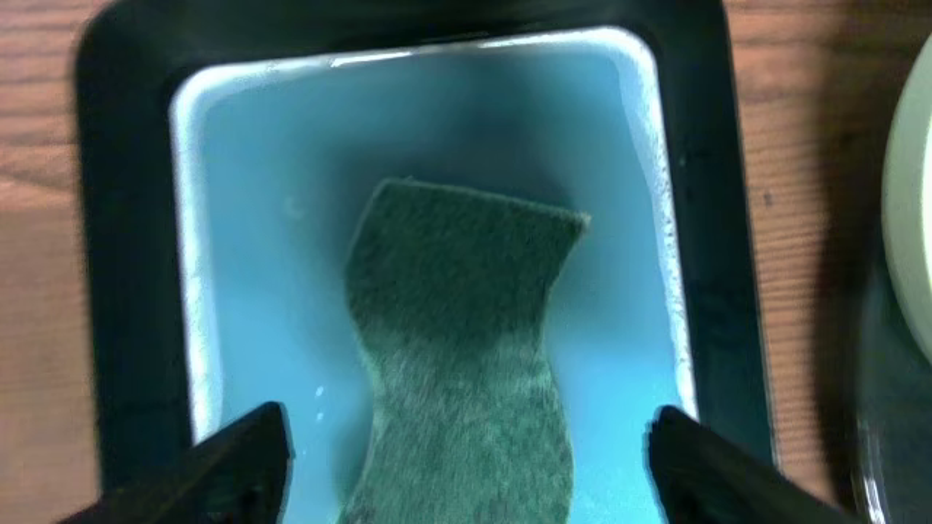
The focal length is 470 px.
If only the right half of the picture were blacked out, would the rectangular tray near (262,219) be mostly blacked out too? no
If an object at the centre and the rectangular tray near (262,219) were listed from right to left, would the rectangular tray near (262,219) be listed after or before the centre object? after
